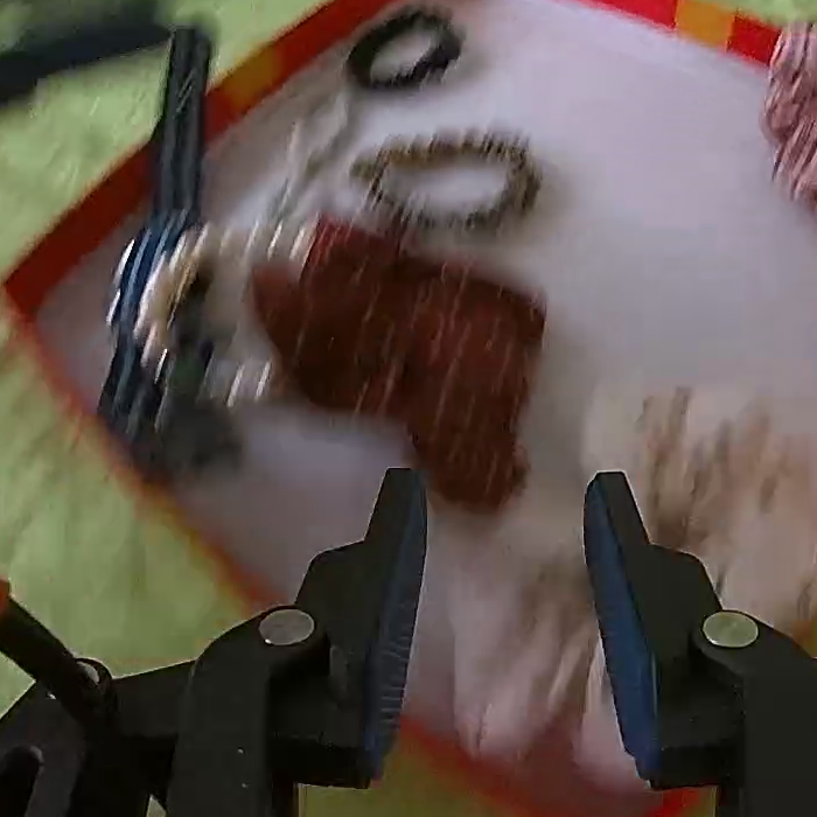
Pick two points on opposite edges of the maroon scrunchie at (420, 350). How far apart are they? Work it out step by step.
Physical span ≈ 7.1 cm
Opposite edges: (251, 286), (525, 413)
Span in the image = √((525 − 251)² + (413 − 286)²) = 302 px
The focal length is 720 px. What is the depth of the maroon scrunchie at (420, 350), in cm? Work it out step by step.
Depth = focal length × physical span / span in the image = 720 × 7.1 / 302 = 16.9 cm
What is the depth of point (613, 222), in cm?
23.1
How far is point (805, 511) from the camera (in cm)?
14.6
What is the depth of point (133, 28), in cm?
16.9
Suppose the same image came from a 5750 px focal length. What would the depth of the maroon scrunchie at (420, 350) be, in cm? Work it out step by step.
Depth = focal length × physical span / span in the image = 5750 × 7.1 / 302 = 135.2 cm
